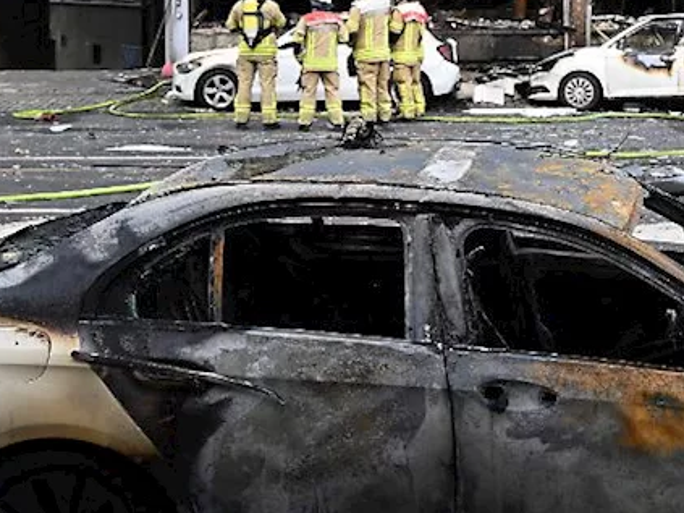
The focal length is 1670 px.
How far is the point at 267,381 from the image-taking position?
4.89 m

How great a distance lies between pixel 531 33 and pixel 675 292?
25.4 meters

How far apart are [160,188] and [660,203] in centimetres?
170

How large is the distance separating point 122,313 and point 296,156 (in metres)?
1.01

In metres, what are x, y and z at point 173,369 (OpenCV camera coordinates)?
(-0.48, 0.33, 4.91)

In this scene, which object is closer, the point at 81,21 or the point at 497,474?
the point at 497,474

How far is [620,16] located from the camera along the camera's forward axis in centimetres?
3093

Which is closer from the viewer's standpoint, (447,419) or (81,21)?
(447,419)

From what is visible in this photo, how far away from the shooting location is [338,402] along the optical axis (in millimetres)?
4841

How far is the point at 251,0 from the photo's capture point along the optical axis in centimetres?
1955

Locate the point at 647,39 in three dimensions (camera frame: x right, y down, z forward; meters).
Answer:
(4.28, -3.03, 22.99)

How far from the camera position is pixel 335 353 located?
4.88m

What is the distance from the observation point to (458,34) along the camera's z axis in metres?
29.7

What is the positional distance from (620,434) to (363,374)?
2.48ft

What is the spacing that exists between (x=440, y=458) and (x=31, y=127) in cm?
1626

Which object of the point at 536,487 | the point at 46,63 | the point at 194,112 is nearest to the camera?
the point at 536,487

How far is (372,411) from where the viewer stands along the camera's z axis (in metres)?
4.82

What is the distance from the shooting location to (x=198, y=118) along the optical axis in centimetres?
2128

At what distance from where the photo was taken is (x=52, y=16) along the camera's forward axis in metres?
34.6

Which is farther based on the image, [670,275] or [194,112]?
[194,112]

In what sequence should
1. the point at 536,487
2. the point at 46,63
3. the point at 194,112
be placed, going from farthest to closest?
the point at 46,63
the point at 194,112
the point at 536,487

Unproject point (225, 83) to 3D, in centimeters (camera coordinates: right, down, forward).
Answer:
(-157, -235, 2277)

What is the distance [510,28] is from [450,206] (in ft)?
83.0
